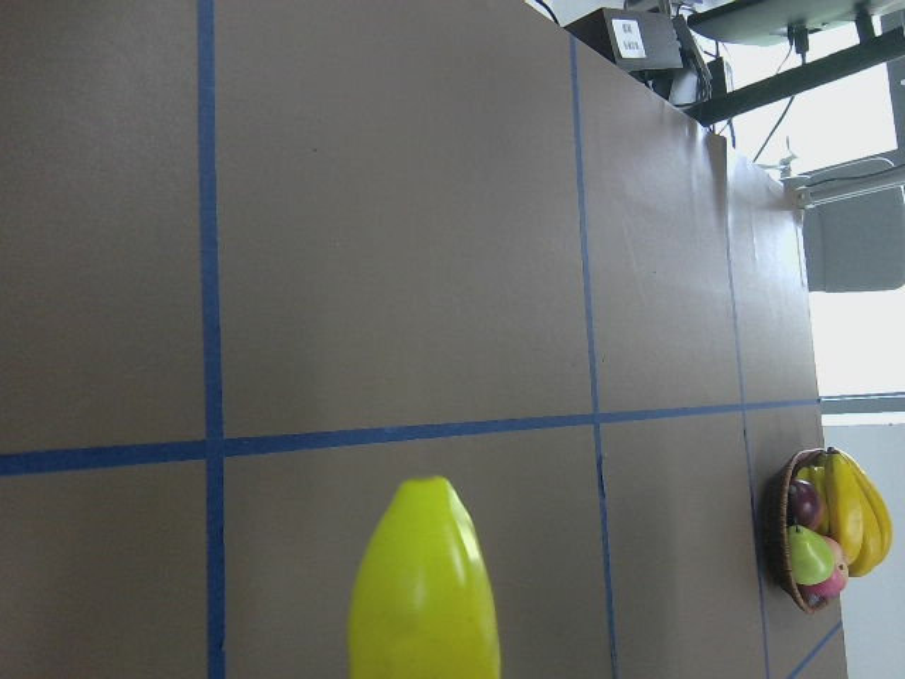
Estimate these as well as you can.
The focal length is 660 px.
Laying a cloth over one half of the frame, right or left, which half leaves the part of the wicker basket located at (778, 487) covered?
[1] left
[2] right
[2] right

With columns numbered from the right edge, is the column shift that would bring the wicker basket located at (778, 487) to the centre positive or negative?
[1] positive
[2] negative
[1] positive

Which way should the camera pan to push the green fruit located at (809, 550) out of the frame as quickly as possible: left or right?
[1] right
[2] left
[2] left

